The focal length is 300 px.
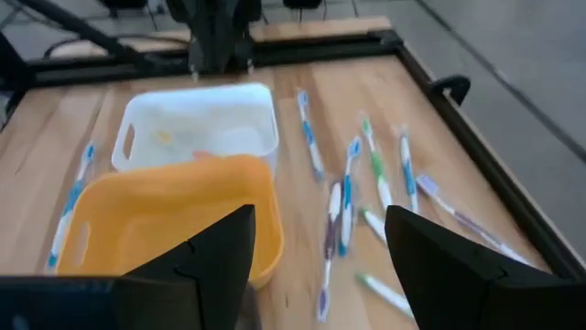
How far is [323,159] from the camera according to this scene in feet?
1.462

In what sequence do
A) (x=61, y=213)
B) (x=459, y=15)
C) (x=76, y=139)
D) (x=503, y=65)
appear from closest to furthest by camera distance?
(x=61, y=213) < (x=76, y=139) < (x=503, y=65) < (x=459, y=15)

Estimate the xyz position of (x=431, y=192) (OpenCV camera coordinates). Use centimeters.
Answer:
(19.0, 3.5, 40.5)

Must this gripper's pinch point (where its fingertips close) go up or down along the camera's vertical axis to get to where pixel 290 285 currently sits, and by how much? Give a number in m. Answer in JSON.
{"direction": "down", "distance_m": 0.113}

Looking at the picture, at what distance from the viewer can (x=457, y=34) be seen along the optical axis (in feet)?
7.974

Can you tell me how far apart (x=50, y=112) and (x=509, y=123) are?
6.989ft

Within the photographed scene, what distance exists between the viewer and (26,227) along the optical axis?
36.9cm

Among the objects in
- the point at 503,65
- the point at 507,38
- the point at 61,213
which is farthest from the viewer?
the point at 507,38

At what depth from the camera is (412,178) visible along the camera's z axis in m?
0.417

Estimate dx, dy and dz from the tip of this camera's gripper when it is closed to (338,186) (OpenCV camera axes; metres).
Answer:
(0.052, 0.009, 0.301)

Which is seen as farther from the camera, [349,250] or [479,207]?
[479,207]

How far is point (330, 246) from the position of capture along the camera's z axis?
1.173 feet

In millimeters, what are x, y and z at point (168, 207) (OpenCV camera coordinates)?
(-157, 52, 375)

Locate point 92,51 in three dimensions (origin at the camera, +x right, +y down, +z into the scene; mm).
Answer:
(-417, -238, 613)

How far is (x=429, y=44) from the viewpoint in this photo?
7.625 feet

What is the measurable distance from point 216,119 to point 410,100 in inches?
13.48

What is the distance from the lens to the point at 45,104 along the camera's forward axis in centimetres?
52.0

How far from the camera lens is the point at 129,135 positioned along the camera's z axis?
1.308 feet

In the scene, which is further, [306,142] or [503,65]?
[503,65]

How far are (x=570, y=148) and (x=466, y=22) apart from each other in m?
1.485

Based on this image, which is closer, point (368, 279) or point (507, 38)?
point (368, 279)

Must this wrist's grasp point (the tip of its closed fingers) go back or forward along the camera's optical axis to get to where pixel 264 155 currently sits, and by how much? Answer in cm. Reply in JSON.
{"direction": "forward", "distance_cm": 24.0}

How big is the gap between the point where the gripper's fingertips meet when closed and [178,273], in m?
0.060

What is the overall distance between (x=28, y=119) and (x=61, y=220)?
0.242m

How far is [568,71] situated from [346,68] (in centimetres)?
243.6

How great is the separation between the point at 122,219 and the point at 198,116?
0.584 ft

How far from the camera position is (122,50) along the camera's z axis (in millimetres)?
531
